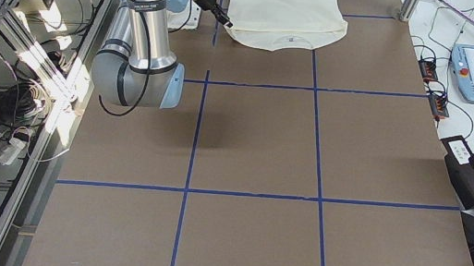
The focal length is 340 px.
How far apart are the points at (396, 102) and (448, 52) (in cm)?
47.5
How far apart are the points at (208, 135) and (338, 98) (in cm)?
47.7
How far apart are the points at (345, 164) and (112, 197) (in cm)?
71.0
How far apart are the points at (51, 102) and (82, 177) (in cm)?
122.2
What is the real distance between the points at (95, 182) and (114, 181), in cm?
5.5
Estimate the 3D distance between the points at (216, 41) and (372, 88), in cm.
62.7
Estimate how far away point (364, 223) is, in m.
0.967
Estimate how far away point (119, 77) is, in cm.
83.7
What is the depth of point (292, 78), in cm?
126.2
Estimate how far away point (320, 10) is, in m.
1.451
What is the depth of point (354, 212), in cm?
98.4
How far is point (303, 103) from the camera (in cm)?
120.0
